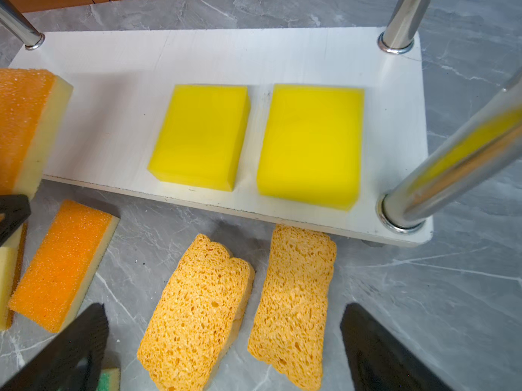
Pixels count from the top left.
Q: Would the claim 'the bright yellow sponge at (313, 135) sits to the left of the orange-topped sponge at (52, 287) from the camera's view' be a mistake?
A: Yes
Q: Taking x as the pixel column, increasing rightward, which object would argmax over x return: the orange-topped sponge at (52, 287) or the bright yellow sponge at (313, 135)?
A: The bright yellow sponge
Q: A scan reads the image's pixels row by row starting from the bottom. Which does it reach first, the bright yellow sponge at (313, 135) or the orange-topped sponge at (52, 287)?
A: The orange-topped sponge
